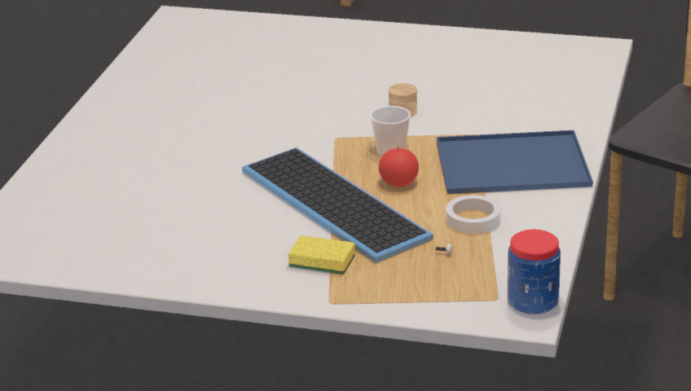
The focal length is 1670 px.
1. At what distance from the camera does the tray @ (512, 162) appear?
10.7 ft
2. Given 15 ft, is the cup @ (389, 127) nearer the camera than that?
yes
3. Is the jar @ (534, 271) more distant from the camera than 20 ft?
no
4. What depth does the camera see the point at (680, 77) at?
17.9 ft
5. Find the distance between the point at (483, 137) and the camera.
11.0 ft
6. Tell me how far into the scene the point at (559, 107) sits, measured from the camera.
11.4 ft
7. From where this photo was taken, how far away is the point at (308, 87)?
11.8 ft
